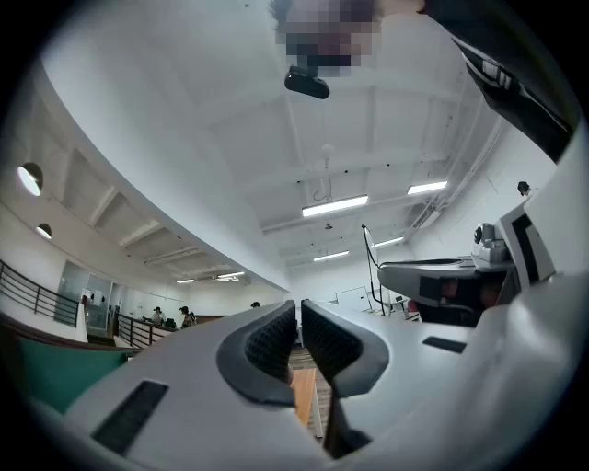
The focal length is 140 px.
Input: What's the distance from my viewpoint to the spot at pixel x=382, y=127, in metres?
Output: 1.805 metres
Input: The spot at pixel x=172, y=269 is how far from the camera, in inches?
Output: 165.0 inches
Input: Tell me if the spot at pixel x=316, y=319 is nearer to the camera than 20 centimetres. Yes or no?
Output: yes
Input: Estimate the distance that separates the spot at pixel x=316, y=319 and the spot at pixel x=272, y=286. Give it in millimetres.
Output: 3863 millimetres
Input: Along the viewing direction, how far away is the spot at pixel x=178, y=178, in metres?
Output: 1.122 metres
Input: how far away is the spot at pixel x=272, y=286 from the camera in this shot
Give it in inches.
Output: 143.7 inches
